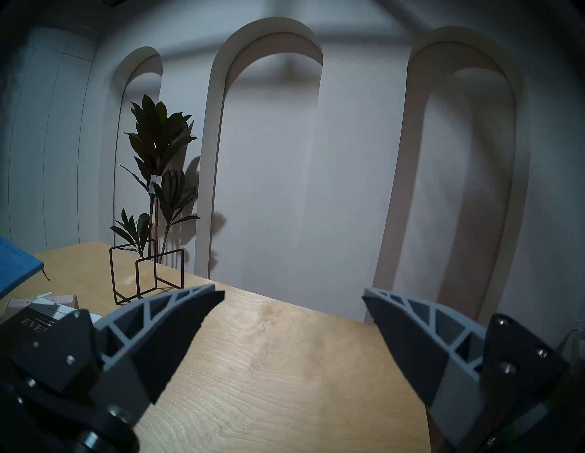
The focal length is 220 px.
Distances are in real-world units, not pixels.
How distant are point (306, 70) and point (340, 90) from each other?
400 mm

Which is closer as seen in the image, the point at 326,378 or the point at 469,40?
the point at 326,378

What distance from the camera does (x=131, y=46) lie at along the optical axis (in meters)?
1.639

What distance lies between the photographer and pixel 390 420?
0.922ft

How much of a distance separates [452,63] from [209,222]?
207.2cm

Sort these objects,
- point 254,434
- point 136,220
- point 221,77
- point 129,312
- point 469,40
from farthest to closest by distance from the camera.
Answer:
point 136,220 → point 221,77 → point 469,40 → point 254,434 → point 129,312

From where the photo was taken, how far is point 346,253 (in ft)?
4.424

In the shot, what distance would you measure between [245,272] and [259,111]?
49.07 inches

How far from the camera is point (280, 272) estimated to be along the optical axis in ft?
5.538

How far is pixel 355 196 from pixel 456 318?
1276mm

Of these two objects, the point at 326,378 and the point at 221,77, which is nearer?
the point at 326,378

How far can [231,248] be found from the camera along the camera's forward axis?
1797 millimetres

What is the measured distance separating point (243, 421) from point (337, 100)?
1444 mm

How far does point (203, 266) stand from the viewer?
181.1 cm

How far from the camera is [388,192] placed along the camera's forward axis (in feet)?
4.031

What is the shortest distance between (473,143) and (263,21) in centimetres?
160.3

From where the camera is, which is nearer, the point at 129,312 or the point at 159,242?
the point at 129,312

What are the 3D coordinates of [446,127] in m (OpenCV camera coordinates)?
(0.978, -0.619, 1.244)

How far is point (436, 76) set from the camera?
1.209 meters

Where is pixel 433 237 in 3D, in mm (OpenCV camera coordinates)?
(921, 67, 1352)

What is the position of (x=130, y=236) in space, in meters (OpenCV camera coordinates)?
(-1.094, 0.064, 1.432)

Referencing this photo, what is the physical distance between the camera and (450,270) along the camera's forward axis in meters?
1.342

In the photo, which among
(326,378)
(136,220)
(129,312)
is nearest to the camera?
(129,312)
